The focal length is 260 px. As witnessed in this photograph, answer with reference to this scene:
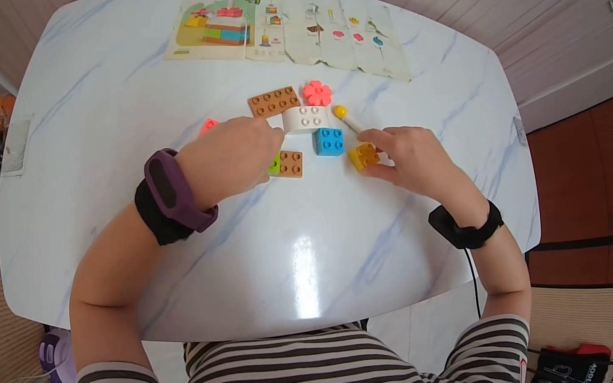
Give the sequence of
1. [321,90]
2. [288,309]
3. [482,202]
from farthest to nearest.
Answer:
[321,90] → [288,309] → [482,202]

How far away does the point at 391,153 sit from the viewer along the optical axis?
27.0 cm

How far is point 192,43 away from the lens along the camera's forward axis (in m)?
0.310

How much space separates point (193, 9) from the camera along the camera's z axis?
0.320 metres

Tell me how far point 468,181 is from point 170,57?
420 millimetres

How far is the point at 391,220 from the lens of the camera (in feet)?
1.171

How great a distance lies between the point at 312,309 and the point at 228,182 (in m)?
0.204

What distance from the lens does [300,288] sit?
1.001ft

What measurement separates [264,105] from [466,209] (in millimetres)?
274

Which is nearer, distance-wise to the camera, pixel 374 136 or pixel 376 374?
pixel 376 374

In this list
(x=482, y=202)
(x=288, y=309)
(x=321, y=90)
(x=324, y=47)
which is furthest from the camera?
(x=324, y=47)

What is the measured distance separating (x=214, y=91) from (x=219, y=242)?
7.69 inches

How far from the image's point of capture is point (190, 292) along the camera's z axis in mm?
269

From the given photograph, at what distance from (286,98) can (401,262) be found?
0.281 metres

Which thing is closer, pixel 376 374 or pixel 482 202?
pixel 376 374

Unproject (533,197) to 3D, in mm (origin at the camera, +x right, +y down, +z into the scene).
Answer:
(625, 18, 504)

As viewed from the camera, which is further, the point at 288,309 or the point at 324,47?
the point at 324,47

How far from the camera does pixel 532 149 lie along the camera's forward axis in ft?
3.776

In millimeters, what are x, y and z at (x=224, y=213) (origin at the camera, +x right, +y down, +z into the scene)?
(-96, 26, 295)

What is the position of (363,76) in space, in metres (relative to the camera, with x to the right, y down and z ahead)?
(0.093, -0.183, 0.382)

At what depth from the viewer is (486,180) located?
1.444 feet

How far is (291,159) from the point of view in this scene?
316 mm

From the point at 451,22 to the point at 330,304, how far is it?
747 millimetres
